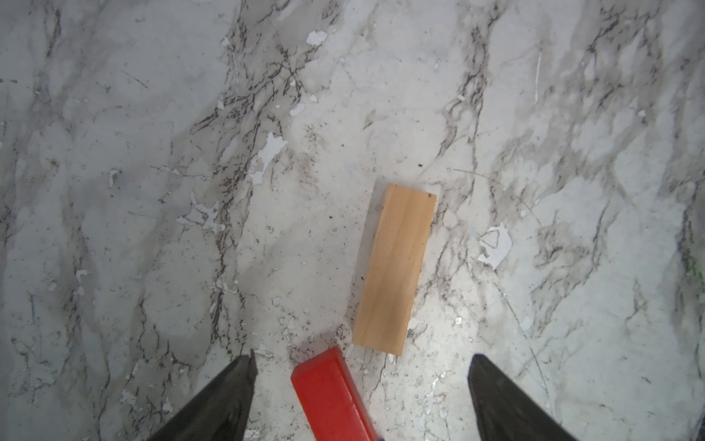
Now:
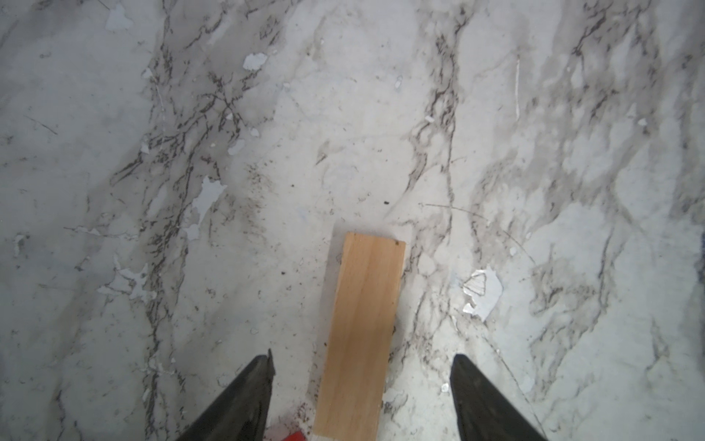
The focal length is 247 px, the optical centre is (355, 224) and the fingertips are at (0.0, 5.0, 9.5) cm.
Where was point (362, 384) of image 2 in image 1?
[393, 308]
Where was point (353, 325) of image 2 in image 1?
[390, 259]
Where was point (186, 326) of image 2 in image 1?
[248, 255]
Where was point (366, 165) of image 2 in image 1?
[405, 132]
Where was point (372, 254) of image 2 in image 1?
[408, 203]
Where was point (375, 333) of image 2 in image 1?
[406, 267]
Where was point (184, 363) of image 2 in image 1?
[245, 284]
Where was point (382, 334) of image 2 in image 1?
[412, 268]
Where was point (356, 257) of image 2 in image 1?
[395, 204]
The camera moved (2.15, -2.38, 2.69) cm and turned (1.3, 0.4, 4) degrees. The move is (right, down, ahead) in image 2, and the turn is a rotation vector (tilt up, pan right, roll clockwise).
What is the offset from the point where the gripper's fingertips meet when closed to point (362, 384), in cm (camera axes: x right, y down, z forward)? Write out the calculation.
Same point in image 1: (393, 308)
Lens distortion: small
Without the rotation = (393, 308) rotated by (-1.3, -0.4, -4) degrees = (398, 311)
Disparity in y = 311 - 384 = -73 px
Pixels from centre = 311 - 224 = 87 px
Depth = (focal length * move down - pixels from centre * move ahead) / disparity = (247 * (-2.38) - 87 * 2.69) / (-73) = (-587.86 - 234.03) / (-73) = -821.89 / (-73) = 11.3 cm
Right of the camera: about 0.3 cm
Down from the camera: about 6.9 cm
Offset = (right, down, depth) - fingertips = (0.3, 6.9, 11.3) - (0.0, 5.0, 9.5) = (0.3, 1.9, 1.8) cm
Between the fingers? no
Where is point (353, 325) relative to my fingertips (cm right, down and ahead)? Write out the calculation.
Same point in image 1: (390, 259)
Lens distortion: small
Without the rotation = (390, 259) rotated by (-1.3, -0.4, -4) degrees = (391, 262)
Disparity in y = 262 - 325 = -63 px
Pixels from centre = 262 - 224 = 38 px
Depth = (focal length * move down - pixels from centre * move ahead) / disparity = (247 * (-2.38) - 38 * 2.69) / (-63) = (-587.86 - 102.22) / (-63) = -690.08 / (-63) = 11.0 cm
Right of the camera: about -0.1 cm
Down from the camera: about 4.2 cm
Offset = (right, down, depth) - fingertips = (-0.1, 4.2, 11.0) - (0.0, 5.0, 9.5) = (-0.1, -0.8, 1.5) cm
Between the fingers? no
